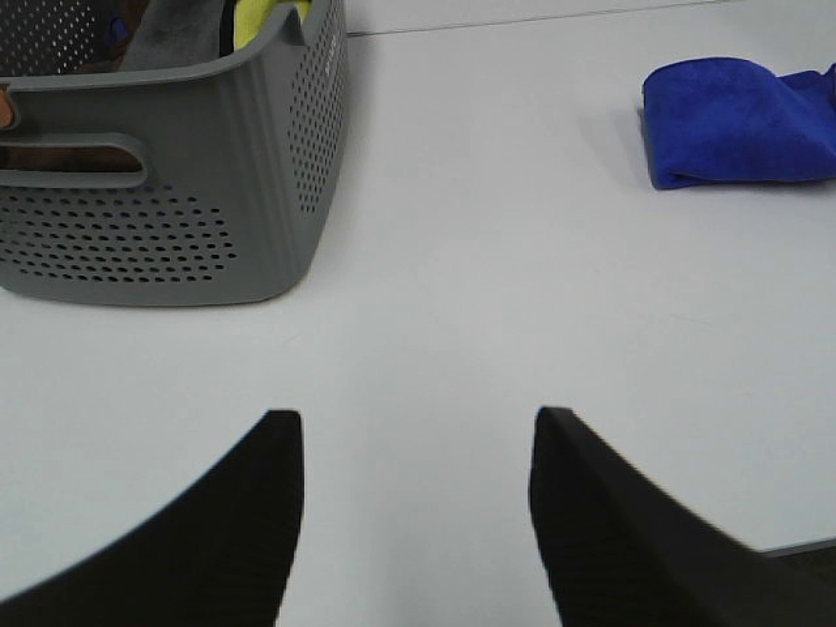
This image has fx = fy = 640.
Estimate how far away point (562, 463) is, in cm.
10.0
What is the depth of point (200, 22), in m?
0.518
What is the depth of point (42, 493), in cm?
37.6
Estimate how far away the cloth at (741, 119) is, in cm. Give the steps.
True span ≈ 9.6 cm
Opposite edges: (738, 59), (745, 180)
Span in the image = √((745 − 738)² + (180 − 59)²) = 121 px
Depth = focal length × true span / span in the image = 640 × 9.6 / 121 = 50.8 cm
